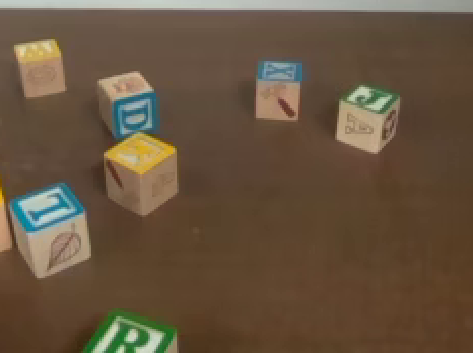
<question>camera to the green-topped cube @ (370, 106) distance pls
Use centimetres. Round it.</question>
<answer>Approximately 42 centimetres</answer>
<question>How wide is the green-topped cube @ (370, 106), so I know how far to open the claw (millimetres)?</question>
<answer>Approximately 38 millimetres</answer>
